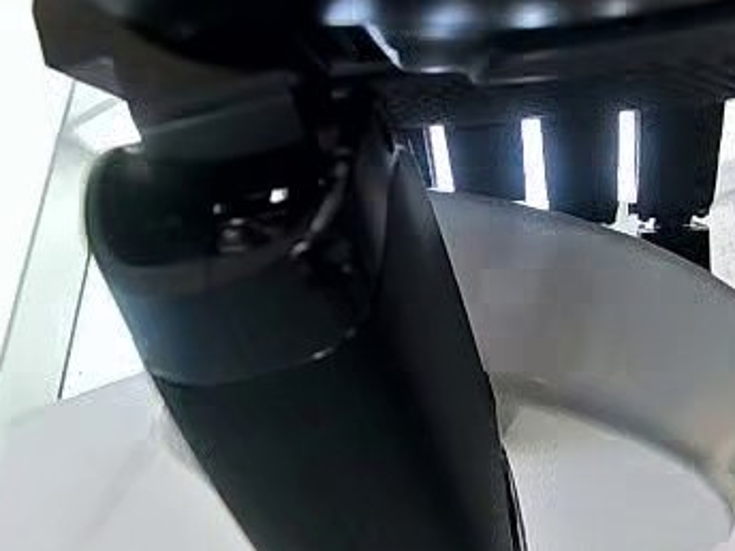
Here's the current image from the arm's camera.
viewer distance to the surface at <548, 334>: 12 cm
the surface at <518, 370> depth from viewpoint: 12 cm
extra camera distance the surface at <701, 282> compared to the surface at <421, 423>: 6 cm
